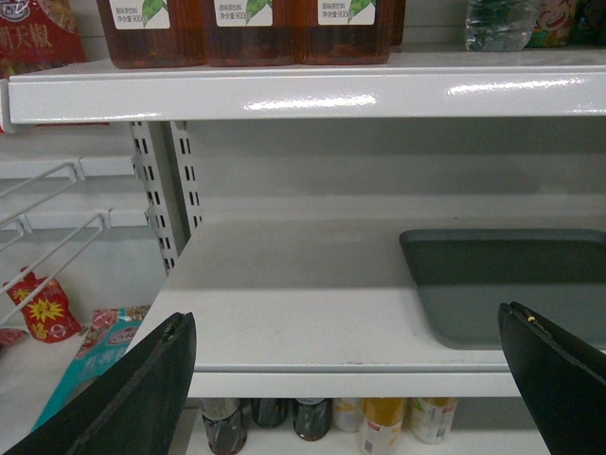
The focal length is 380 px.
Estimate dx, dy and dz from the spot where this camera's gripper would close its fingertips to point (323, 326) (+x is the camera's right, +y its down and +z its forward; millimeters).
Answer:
(3, 87, 354)

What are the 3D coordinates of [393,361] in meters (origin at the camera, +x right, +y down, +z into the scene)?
(0.084, 0.135, 0.405)

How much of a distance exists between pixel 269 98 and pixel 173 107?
6.3 cm

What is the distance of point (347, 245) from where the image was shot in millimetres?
614

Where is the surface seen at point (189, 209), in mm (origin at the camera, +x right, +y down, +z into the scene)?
(-222, -46, 686)

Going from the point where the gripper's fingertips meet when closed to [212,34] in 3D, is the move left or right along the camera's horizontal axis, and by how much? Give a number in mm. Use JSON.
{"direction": "left", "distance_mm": 79}

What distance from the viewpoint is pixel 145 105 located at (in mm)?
249

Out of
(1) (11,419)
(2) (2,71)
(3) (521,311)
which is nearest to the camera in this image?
(3) (521,311)

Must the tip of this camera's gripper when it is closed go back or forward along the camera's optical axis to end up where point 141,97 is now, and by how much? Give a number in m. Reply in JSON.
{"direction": "forward", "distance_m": 0.148}

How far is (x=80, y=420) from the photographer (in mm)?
64

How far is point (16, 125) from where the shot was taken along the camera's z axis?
254mm

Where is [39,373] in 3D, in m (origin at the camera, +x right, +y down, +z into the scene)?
(-0.500, 0.253, 0.690)

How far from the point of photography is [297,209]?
685 millimetres

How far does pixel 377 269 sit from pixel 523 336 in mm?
468

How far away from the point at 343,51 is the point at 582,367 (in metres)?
0.258

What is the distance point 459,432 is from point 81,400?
0.684 metres

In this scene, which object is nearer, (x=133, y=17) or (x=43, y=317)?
(x=133, y=17)

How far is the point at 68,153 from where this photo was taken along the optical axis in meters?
0.614

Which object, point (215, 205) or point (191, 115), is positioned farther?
point (215, 205)

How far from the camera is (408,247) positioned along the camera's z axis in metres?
0.604

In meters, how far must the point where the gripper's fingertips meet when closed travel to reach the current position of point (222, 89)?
0.197

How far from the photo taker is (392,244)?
2.023 ft

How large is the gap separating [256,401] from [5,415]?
0.403 meters

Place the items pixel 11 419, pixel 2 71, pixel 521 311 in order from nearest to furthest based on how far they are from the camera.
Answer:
pixel 521 311 < pixel 2 71 < pixel 11 419

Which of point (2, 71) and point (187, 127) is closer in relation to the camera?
point (2, 71)

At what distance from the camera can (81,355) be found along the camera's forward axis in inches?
27.62

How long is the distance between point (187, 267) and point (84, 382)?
0.931ft
